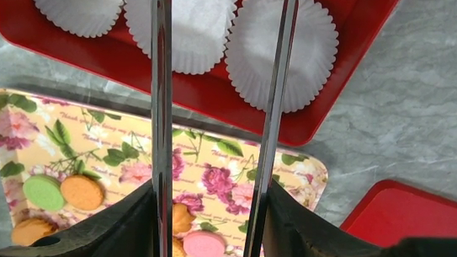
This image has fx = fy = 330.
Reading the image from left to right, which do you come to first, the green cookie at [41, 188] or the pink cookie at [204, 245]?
The green cookie.
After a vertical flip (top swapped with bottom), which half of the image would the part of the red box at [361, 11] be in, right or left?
Right.
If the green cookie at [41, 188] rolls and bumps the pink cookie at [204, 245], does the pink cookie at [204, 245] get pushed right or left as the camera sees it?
Right.
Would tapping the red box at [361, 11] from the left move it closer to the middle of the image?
No.
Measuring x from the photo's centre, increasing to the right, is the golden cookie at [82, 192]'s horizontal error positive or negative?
Negative.
